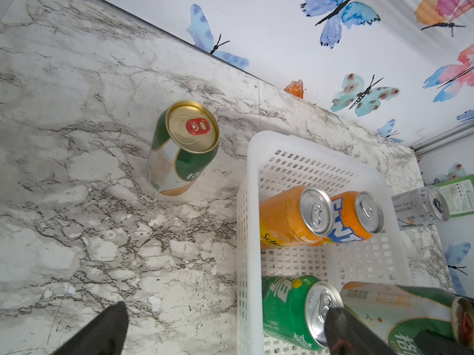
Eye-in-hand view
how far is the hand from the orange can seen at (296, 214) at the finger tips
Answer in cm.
15.4

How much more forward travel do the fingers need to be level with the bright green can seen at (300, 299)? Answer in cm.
7.6

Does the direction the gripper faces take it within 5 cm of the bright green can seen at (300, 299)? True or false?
False

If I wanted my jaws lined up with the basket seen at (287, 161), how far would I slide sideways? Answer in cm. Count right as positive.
8.6

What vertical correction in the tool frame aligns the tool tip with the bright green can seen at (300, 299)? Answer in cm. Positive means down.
8.5

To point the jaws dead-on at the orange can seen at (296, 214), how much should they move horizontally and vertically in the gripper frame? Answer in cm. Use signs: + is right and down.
[7.4, 3.1]

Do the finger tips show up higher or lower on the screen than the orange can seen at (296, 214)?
Lower

